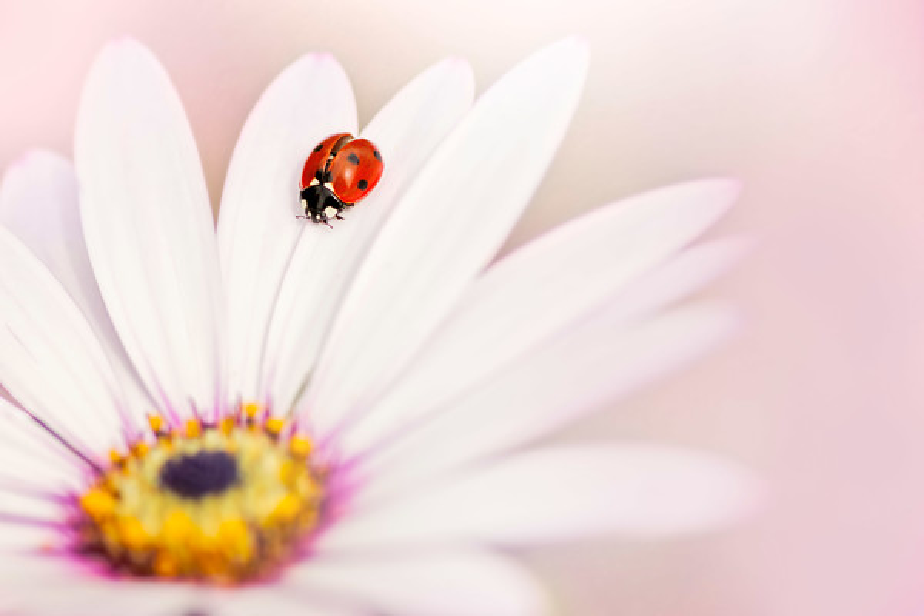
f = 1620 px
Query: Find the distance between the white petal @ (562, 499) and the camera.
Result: 9.2cm
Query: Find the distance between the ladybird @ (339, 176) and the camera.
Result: 11.4cm
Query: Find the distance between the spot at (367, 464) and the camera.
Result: 10.7cm
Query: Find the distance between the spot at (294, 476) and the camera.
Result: 11.1cm
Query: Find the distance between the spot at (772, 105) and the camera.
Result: 11.8cm
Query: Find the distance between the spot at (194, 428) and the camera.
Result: 11.6cm
